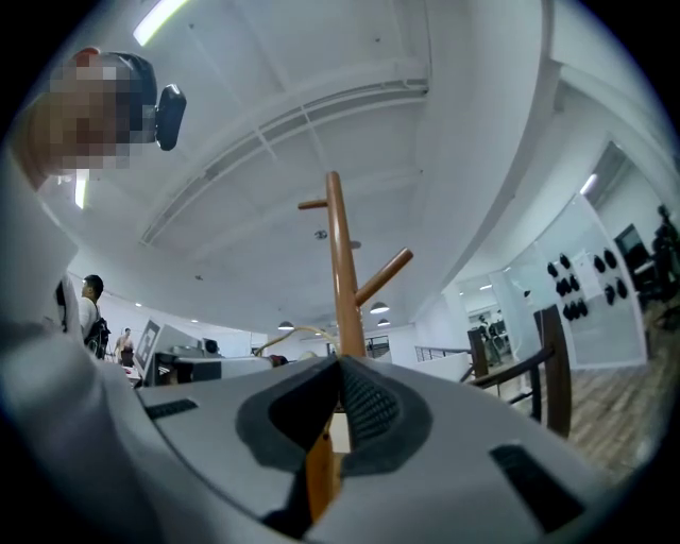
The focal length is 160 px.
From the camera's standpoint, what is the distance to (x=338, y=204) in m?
0.288

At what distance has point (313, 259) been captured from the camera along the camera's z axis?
3916 millimetres

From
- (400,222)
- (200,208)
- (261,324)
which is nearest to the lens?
(200,208)

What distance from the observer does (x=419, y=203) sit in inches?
101.60

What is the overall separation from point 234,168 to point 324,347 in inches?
265.79

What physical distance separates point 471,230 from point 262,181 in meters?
2.797

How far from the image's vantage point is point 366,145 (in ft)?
5.890

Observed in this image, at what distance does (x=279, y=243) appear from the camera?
3.281 metres

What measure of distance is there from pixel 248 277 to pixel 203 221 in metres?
2.141

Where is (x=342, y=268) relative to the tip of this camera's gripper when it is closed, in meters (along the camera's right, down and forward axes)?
(0.009, -0.060, 0.117)

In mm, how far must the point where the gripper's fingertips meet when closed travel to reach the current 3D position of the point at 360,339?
85

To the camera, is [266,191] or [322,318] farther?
[322,318]

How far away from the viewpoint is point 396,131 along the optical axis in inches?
63.58

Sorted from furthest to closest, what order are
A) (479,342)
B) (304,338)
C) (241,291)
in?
(304,338), (241,291), (479,342)

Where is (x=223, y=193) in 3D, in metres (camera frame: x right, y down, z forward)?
(-1.905, -1.292, 2.099)

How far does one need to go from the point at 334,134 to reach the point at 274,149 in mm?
790

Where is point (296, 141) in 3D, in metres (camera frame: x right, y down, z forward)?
(-0.563, -1.675, 1.662)

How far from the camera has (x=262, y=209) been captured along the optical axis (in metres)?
2.560

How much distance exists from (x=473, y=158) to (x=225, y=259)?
187.36 inches

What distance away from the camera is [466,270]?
10.161 ft

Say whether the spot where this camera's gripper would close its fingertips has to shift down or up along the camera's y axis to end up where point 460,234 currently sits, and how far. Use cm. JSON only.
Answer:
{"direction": "up", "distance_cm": 52.0}

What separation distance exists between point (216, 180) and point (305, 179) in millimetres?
1272

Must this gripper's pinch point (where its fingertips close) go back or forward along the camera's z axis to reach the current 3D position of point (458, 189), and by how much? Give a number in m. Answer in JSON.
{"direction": "forward", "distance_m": 1.279}

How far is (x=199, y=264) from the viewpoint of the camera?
345.8 cm

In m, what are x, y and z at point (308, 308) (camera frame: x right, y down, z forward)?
(-1.249, 1.343, 5.982)

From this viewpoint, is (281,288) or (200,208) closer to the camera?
(200,208)

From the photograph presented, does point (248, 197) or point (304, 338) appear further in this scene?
point (304, 338)
